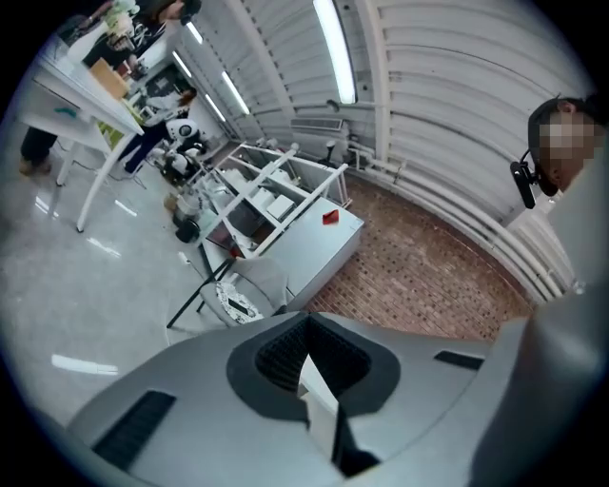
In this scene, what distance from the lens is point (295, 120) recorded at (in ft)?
7.294

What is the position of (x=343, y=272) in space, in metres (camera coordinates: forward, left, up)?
(1.659, -0.445, -0.372)

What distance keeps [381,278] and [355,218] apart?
0.798 metres

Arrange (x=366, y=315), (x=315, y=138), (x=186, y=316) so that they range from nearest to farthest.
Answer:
1. (x=186, y=316)
2. (x=366, y=315)
3. (x=315, y=138)

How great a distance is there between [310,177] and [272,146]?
4.283 ft

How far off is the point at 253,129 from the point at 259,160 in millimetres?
2288

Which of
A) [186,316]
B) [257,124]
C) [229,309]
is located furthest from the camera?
[257,124]

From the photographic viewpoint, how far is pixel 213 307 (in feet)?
2.049

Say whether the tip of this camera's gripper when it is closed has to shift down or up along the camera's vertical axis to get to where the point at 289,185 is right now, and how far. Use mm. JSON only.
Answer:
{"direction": "up", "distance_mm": 710}

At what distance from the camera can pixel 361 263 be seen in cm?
164.2

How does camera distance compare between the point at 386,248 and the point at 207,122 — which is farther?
the point at 207,122

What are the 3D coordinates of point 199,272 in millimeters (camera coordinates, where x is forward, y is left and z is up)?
(1415, 1233, -360)

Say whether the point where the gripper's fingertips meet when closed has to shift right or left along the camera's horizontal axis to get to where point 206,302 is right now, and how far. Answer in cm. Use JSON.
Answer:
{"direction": "left", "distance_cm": 53.3}

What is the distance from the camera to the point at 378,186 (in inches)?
79.83

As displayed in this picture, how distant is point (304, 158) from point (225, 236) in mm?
2214

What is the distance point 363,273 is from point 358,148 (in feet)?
5.958

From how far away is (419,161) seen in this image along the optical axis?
152.8 cm

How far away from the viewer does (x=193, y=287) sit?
1151 mm

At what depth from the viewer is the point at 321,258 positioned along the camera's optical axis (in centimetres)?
116.5

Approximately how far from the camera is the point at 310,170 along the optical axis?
1806mm

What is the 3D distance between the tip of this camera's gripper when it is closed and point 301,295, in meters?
1.150

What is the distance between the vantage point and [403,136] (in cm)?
142.2

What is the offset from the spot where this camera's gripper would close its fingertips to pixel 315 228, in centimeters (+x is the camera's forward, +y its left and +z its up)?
(118.6, -7.3, 16.8)

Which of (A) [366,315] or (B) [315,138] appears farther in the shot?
(B) [315,138]

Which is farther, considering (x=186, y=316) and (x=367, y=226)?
(x=367, y=226)

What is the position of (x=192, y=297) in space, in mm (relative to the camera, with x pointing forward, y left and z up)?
(719, 702, -346)

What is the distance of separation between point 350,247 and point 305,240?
45.3 centimetres
